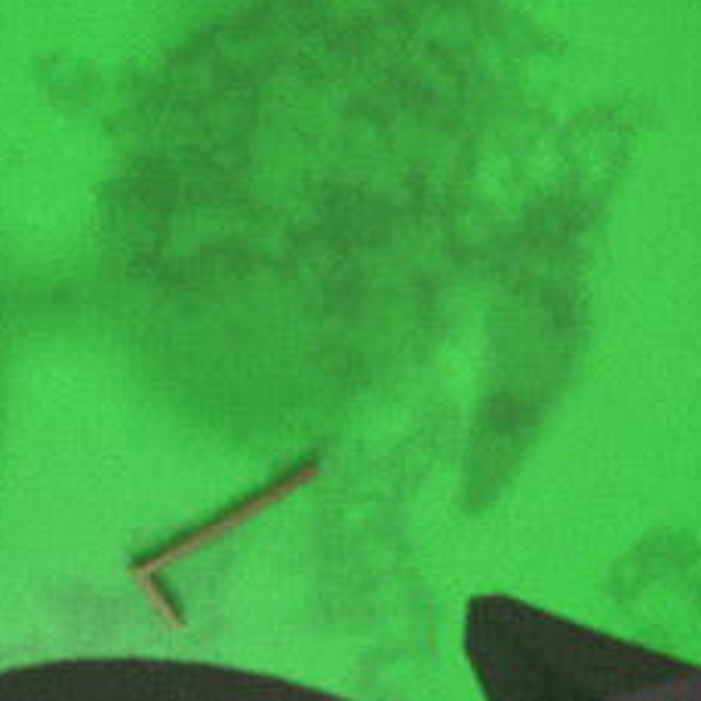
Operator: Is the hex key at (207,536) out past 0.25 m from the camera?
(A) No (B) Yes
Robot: (A)
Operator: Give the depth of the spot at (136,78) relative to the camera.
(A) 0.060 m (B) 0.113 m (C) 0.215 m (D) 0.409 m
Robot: (B)
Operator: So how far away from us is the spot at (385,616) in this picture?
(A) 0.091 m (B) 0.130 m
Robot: (B)
